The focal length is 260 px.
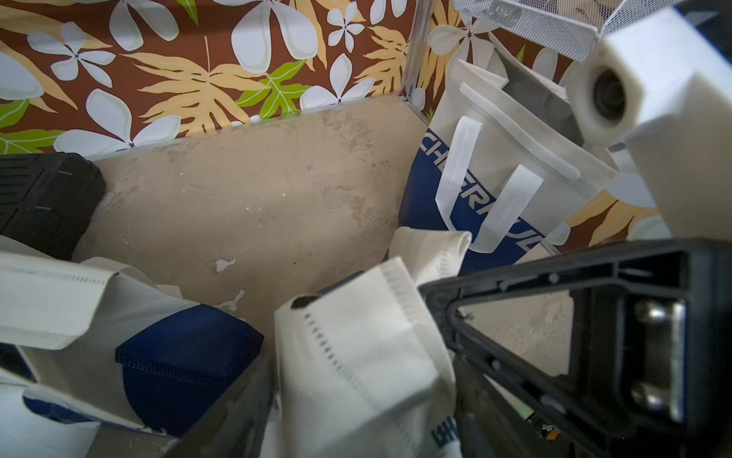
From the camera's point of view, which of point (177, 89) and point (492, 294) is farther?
point (177, 89)

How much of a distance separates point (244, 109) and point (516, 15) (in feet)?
1.881

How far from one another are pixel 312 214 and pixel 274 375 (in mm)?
402

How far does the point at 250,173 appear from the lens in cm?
53.1

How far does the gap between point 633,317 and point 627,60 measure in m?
0.078

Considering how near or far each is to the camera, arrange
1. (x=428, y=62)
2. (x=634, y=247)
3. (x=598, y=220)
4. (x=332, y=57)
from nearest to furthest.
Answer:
1. (x=634, y=247)
2. (x=598, y=220)
3. (x=332, y=57)
4. (x=428, y=62)

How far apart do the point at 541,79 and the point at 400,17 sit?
0.524m

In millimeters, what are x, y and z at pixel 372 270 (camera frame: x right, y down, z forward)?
(3, 14, 84)

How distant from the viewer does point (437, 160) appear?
35.5 centimetres

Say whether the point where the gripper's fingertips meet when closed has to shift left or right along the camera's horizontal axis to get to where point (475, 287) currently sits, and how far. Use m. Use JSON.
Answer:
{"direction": "right", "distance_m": 0.041}

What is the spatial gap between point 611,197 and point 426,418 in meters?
0.537

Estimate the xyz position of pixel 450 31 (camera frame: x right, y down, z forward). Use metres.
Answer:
(0.210, -0.438, 0.619)

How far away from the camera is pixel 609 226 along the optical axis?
446 mm

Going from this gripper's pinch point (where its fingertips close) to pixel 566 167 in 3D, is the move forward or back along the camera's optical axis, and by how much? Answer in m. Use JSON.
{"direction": "forward", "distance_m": 0.133}

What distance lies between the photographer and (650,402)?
68 mm

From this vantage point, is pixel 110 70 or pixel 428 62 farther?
pixel 428 62

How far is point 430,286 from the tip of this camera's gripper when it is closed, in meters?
0.039

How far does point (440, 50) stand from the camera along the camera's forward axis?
0.663 meters

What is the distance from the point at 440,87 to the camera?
2.296ft

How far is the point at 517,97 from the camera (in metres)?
0.283

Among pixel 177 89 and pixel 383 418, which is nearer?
pixel 383 418

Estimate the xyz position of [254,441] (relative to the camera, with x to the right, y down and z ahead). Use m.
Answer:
(-0.034, 0.064, 0.081)

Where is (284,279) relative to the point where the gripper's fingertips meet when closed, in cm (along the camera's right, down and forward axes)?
(-12.7, 3.2, 31.8)

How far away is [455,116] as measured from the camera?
316mm

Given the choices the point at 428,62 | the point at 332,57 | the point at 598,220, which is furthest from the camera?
the point at 428,62

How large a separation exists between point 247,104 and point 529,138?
1.999ft

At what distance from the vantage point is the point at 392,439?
0.270 feet
